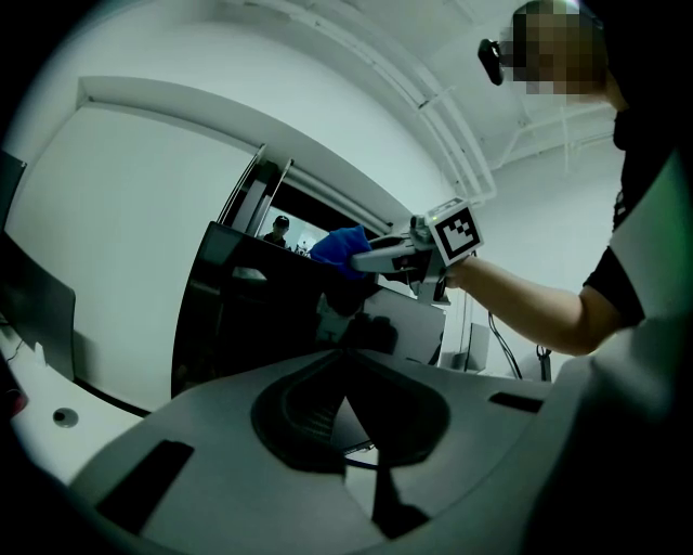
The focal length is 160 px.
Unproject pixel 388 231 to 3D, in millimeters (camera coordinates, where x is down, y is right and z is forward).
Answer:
(-267, 282, 1009)

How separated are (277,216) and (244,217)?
16.9 centimetres

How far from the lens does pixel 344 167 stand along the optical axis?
664 millimetres

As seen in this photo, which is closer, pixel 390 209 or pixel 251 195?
pixel 251 195

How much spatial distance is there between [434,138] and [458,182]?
2.229 ft

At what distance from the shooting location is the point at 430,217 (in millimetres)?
198

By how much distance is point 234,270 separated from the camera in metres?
0.17

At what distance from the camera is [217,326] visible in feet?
0.52

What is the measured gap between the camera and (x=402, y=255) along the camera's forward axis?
0.22 meters

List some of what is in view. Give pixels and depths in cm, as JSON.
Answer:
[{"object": "cloth", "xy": [338, 250], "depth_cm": 24.9}]

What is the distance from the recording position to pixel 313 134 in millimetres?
546

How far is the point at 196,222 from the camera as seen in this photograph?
42.7cm

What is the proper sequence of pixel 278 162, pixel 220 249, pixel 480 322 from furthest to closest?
pixel 480 322 > pixel 278 162 > pixel 220 249

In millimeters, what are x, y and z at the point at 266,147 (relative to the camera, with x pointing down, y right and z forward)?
(-559, -345, 585)

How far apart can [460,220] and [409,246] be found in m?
0.08

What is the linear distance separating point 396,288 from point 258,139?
0.98m

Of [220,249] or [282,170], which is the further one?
[282,170]

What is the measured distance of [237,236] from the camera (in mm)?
178
